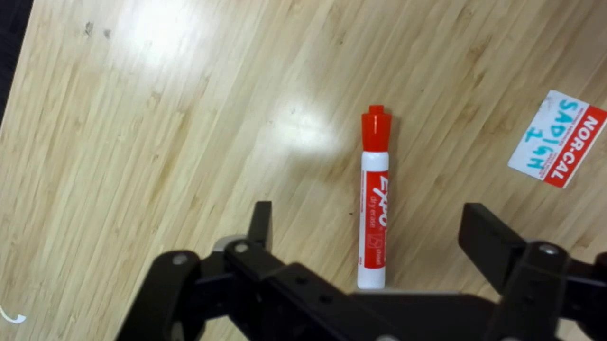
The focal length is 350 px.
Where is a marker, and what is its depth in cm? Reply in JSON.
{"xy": [376, 120], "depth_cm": 20.5}
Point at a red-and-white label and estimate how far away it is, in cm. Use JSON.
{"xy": [376, 190], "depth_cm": 21.3}
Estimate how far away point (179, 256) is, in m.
0.11
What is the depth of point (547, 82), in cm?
20.4
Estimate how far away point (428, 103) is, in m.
0.21
